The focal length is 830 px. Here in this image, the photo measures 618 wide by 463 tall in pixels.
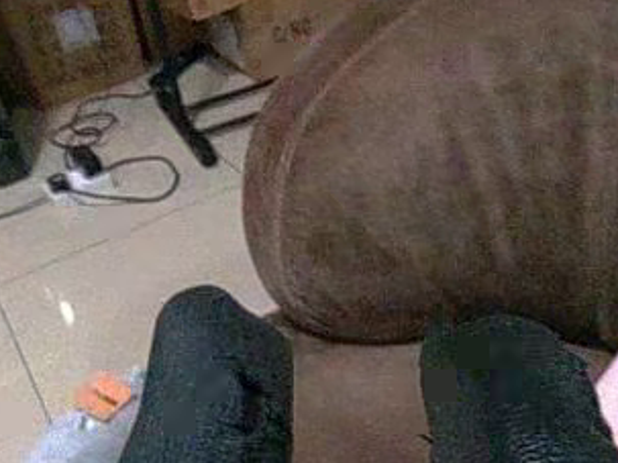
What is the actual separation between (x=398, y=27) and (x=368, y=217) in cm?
15.8

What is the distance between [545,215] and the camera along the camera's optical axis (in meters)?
0.697

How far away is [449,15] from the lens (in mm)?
683

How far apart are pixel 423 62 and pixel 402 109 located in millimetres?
41

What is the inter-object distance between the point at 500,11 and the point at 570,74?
0.075 metres

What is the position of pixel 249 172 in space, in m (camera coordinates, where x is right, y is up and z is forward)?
(-0.052, 0.052, 0.749)

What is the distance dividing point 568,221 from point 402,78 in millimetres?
180

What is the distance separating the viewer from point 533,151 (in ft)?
2.240

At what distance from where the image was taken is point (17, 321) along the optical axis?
152.2cm

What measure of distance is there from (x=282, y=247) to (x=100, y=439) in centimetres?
24.8

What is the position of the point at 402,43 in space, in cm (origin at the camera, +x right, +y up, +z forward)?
(7.7, 15.2, 68.8)

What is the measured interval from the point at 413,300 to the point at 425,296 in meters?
0.012

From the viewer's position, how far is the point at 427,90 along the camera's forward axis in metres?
0.686

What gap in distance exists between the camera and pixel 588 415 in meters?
0.083

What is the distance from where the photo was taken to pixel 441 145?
0.693 metres

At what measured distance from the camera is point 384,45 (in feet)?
2.270

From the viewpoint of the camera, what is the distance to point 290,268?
2.439ft

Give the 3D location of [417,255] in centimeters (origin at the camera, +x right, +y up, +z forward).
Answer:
(9.5, -2.2, 72.9)
